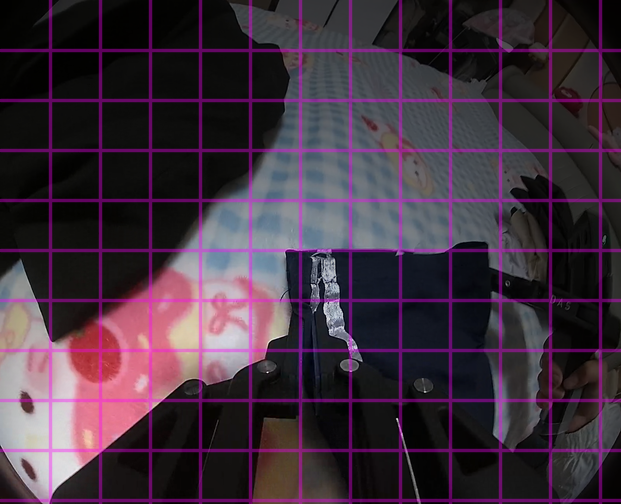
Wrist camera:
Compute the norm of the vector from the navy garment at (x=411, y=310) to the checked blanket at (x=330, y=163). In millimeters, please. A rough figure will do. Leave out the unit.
134
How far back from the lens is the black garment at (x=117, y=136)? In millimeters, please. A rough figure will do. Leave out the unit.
80
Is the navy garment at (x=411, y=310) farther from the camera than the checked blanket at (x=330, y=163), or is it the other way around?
checked blanket
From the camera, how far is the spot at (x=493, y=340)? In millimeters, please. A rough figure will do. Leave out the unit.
180
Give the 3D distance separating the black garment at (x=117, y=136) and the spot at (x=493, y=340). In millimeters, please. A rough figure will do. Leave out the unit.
338
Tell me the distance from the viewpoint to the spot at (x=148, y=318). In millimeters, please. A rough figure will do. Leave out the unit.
93
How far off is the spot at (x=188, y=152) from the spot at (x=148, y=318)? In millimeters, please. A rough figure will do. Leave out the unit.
86
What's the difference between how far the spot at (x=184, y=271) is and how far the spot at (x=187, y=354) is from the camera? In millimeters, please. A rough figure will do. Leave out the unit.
22
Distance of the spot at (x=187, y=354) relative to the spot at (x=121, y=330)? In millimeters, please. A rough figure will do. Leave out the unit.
35
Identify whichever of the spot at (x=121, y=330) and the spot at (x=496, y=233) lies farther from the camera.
spot at (x=496, y=233)
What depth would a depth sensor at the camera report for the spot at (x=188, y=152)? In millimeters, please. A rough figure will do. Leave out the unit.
107
